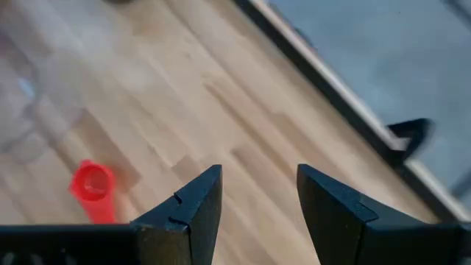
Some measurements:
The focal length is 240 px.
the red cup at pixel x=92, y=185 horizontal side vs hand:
left
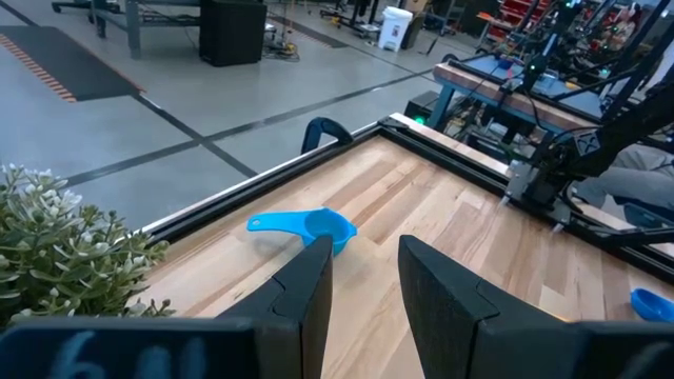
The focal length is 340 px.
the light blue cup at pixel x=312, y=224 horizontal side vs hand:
left
